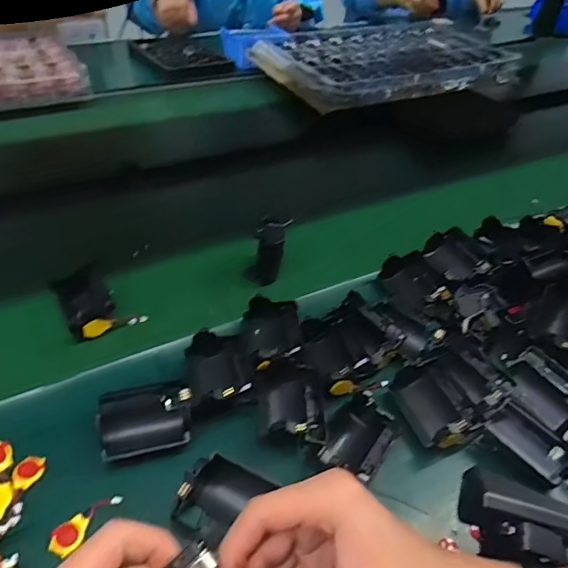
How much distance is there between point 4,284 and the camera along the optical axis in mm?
754

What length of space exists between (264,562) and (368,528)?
0.203 ft

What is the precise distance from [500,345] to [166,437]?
33.2cm

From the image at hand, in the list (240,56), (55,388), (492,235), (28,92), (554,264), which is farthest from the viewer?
(240,56)

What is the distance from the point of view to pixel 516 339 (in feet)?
1.497

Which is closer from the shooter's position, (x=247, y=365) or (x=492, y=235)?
(x=247, y=365)

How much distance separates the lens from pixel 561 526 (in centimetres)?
27.8

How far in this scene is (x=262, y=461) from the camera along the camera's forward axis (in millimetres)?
378

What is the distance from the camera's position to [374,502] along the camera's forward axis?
0.257 meters

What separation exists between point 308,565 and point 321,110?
0.737 meters

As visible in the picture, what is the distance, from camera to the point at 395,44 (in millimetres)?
1081

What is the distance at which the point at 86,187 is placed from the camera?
0.826 meters

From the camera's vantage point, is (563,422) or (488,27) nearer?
(563,422)

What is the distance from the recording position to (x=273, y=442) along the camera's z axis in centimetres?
38.5

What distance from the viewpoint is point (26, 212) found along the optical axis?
0.783 metres

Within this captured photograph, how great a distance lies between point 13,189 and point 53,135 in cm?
11.2

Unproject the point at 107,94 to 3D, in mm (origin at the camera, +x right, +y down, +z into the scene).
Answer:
(-316, -339, 847)

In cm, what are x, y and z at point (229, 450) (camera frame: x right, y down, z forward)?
(-4.5, 13.7, 38.9)

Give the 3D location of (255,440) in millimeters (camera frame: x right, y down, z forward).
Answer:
(-23, 129, 388)

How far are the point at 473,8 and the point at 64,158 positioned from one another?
1.464 metres

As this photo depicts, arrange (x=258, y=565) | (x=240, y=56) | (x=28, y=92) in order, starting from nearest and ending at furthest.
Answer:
(x=258, y=565)
(x=28, y=92)
(x=240, y=56)

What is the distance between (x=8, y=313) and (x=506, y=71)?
1136mm

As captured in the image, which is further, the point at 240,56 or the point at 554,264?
the point at 240,56
